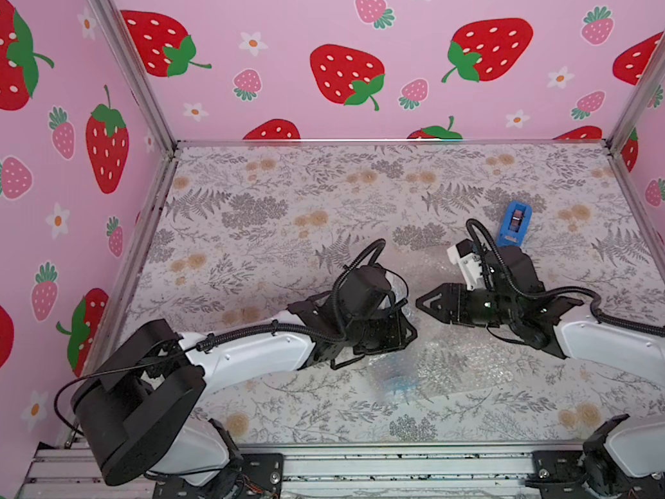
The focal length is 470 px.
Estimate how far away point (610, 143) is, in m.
1.268
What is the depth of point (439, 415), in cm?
82.0
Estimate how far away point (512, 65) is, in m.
1.106
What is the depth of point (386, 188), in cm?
114.9
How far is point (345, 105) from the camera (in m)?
1.185
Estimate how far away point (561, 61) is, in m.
1.097
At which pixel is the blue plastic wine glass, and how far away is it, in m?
(394, 379), 0.782 m
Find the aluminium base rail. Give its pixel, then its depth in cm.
(329, 494), 74.5 cm
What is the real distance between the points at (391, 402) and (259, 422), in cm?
23.2
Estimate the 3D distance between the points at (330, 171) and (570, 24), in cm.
64.4
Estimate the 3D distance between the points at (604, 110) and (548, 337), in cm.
77.1
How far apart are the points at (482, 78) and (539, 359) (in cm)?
64.1
